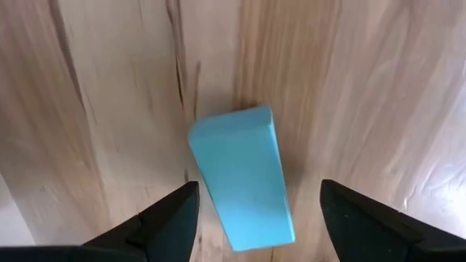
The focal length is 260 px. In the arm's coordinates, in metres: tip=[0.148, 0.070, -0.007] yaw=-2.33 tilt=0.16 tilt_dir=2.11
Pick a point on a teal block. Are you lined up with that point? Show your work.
Teal block: at (241, 179)
Spot straight below the gripper: (263, 190)
Error right in the picture ≈ -0.010 m
Error up in the picture ≈ 0.013 m
Picture right, in the arm's axes = (cos(yaw), sin(yaw)) = (cos(-2.33), sin(-2.33)) = (-0.688, -0.725)
Picture up, in the arm's axes = (-sin(yaw), cos(yaw)) = (0.725, -0.688)
Move = error right × picture right + error up × picture up = -0.010 × (-0.688, -0.725) + 0.013 × (0.725, -0.688) = (0.016, -0.002) m
Goal = tip + move = (0.148, 0.070) + (0.016, -0.002) = (0.164, 0.068) m
Length of the move = √(0.016² + (-0.002)²) = 0.016 m
Lined up (within 0.02 m)? 0.016 < 0.02, so yes
